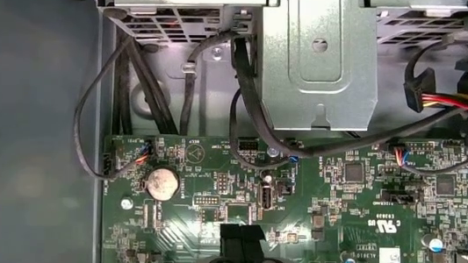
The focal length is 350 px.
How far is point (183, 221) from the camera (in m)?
0.224
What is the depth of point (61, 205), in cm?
17.5
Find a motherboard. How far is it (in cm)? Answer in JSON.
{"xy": [349, 209], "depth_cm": 22.1}
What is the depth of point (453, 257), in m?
0.217
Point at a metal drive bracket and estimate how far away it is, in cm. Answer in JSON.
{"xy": [316, 36], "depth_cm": 14.6}
